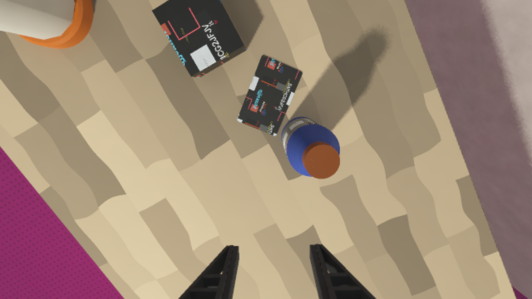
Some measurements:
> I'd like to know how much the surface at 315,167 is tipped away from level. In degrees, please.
0
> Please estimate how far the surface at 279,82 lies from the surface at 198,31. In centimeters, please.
10.7
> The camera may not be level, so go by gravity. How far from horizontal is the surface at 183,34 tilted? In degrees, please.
0
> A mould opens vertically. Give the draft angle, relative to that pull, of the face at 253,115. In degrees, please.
90
